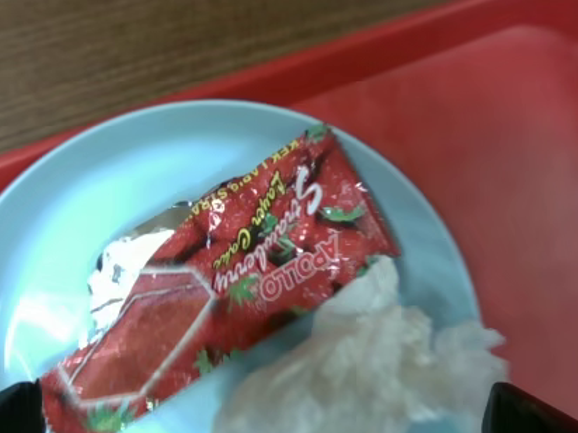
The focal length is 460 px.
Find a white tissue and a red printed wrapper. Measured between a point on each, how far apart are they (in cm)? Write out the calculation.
White tissue: pixel (317, 414), depth ≈ 15.5 cm
Red printed wrapper: pixel (281, 236), depth ≈ 15.6 cm
Difference in the image plane ≈ 6.2 cm
Depth difference = 15.6 - 15.5 = 0.1 cm
Straight-line distance = √(difference in the image plane² + depth difference²) = √(6.2² + 0.1²) = 6.2 cm
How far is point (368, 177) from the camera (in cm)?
15.7
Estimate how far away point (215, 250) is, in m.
0.16
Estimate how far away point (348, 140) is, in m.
0.15
